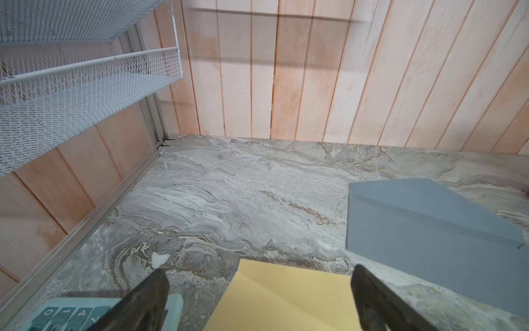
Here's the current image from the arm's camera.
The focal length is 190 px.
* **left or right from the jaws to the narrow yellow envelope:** right
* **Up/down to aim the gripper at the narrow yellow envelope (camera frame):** down
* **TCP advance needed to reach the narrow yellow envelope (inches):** 2.0
